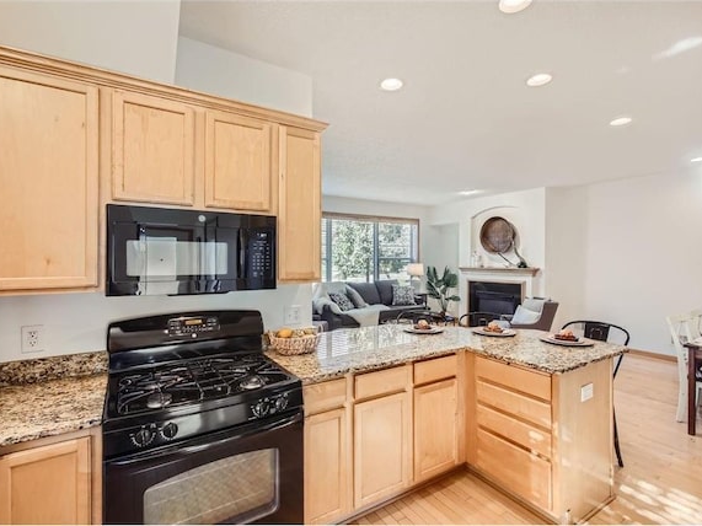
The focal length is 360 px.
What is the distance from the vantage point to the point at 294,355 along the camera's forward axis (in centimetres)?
211

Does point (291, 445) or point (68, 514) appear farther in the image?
point (291, 445)

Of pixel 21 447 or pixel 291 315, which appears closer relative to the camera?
pixel 21 447

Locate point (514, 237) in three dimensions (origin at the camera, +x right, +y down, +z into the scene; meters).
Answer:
(3.06, -0.47, 6.65)

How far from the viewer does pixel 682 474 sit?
7.93 ft

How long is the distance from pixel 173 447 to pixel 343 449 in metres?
0.86

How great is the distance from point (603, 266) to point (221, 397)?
21.2ft

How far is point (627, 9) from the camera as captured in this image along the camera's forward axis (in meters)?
1.74

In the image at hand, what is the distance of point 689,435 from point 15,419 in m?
4.41

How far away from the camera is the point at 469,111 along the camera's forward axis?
3.03 m

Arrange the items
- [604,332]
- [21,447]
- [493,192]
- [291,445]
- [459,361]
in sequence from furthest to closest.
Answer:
[493,192] → [604,332] → [459,361] → [291,445] → [21,447]

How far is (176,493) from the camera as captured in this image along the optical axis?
140 cm

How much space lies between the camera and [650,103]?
2.80 meters

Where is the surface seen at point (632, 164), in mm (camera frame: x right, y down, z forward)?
(3699, -1298, 4640)

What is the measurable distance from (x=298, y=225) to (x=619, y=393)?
13.3ft

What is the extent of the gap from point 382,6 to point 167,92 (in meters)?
1.12

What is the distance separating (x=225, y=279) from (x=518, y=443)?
190 centimetres

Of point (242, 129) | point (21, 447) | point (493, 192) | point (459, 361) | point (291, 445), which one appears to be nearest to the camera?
point (21, 447)

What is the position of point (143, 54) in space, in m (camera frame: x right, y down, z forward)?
(-1.04, -1.04, 1.81)

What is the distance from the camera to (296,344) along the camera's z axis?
211cm

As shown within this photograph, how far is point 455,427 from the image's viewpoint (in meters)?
2.32

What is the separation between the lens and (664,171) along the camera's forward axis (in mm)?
5045

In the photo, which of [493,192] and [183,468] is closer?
[183,468]
